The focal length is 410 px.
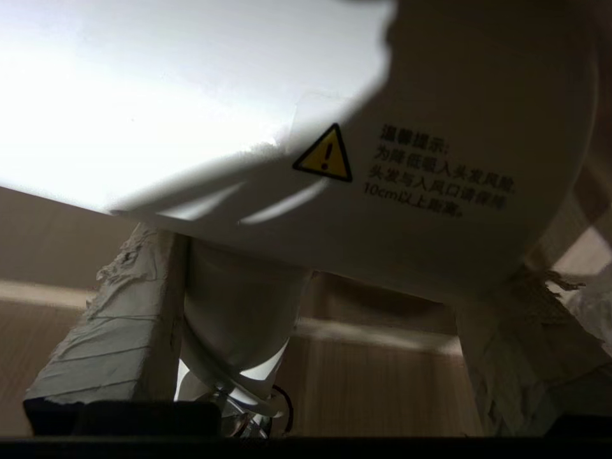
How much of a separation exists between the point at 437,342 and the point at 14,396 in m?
0.223

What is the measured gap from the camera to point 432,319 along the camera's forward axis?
9.20 inches

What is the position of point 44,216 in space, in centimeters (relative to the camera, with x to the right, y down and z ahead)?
(-17.0, -0.9, 25.3)

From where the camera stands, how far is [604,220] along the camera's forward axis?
146mm

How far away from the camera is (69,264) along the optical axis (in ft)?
0.776

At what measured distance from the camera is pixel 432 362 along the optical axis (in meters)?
0.226

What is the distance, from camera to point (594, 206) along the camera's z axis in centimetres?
14.8

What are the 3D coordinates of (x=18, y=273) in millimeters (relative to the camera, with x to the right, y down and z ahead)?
(-171, 26, 230)

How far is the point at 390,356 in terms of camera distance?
0.225 m

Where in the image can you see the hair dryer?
(414, 211)

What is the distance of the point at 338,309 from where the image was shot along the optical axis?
23.0 centimetres

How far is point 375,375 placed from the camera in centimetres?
21.8
